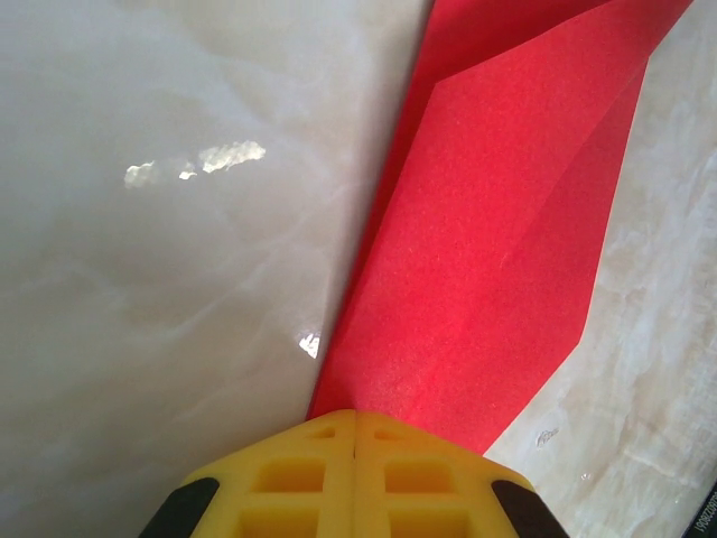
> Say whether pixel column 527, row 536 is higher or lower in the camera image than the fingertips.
lower
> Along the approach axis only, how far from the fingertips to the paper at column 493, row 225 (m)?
0.030
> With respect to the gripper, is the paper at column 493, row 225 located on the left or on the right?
right
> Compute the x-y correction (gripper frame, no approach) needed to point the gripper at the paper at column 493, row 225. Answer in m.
right: 0.033, up: 0.036
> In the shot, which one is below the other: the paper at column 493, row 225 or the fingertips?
the fingertips
